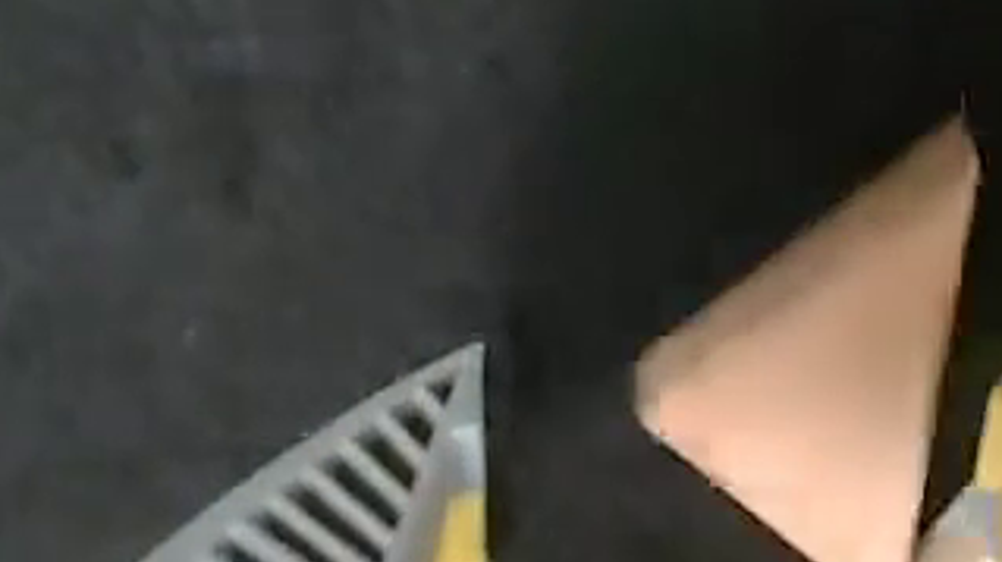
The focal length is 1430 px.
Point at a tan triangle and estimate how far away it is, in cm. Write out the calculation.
Pixel: (843, 309)
Edges: (690, 317), (944, 363)
Apparent size = sqrt((944 - 690)^2 + (363 - 317)^2) = 258 px
Physical size ≈ 2.0 cm
Distance from the camera = focal length * physical size / apparent size = 1430 * 2.0 / 258 = 11.1 cm
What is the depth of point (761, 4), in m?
0.102
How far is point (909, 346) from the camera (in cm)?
10.9
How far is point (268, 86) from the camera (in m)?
0.106
